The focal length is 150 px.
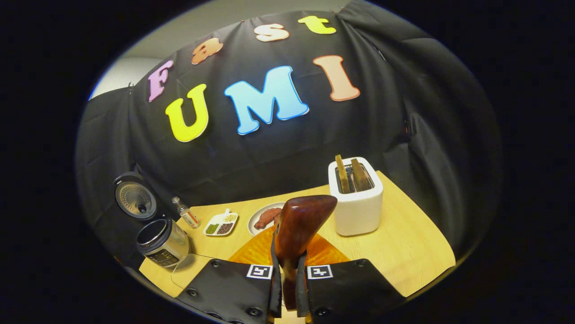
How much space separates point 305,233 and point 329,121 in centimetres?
63.4

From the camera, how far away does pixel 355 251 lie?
26.4 centimetres

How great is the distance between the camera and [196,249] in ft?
1.275

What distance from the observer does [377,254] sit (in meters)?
0.225

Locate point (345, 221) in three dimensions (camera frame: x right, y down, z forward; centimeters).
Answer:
(13.3, 14.8, 29.7)

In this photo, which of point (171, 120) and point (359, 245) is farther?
point (171, 120)

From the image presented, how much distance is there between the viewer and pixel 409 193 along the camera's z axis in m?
0.562

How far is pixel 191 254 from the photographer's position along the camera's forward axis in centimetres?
35.7

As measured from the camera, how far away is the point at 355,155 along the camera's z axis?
0.671 m

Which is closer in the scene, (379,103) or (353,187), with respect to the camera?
(353,187)

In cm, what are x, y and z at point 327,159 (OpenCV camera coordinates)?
(18.6, -3.3, 67.6)

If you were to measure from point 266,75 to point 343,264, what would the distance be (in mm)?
745

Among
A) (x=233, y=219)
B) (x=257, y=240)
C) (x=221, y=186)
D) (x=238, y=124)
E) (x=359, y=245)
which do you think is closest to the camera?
(x=257, y=240)

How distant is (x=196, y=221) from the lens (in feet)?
1.816

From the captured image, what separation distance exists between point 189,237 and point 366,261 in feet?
2.388

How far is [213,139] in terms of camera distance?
64.4 centimetres

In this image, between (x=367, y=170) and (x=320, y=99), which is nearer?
(x=367, y=170)

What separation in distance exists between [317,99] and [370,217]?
0.574 metres

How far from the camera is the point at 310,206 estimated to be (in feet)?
0.251

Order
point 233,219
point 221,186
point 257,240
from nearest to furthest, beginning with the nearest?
point 257,240 < point 233,219 < point 221,186

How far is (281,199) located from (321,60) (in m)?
0.785

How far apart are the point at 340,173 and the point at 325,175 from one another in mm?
413

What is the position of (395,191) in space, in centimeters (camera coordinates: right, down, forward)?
(38.2, 10.3, 40.6)
